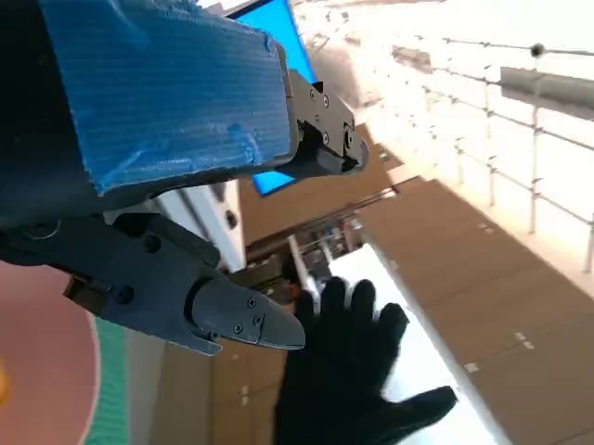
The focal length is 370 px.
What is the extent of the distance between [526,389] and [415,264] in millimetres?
1117

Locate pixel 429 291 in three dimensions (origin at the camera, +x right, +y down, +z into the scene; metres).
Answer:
(0.922, 0.462, 2.508)

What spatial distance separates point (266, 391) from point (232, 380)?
0.959 feet

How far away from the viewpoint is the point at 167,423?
1734 mm

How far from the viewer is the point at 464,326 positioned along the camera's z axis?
2.198 meters

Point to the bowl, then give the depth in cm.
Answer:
(42, 362), 27.8 cm

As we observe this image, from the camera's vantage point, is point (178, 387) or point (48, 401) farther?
point (178, 387)

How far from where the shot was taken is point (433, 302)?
7.956 feet

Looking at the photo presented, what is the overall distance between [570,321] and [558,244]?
3.631 feet

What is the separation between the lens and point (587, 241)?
2.718 metres

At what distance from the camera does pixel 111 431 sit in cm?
40.4

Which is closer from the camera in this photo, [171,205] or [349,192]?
[171,205]

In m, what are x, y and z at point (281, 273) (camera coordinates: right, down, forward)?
(-0.135, 0.462, 3.491)

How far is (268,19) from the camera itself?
1.060 metres

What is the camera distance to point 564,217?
9.444ft

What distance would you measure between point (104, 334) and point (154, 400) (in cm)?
148.6

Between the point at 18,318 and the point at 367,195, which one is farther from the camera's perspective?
the point at 367,195

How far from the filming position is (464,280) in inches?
97.05
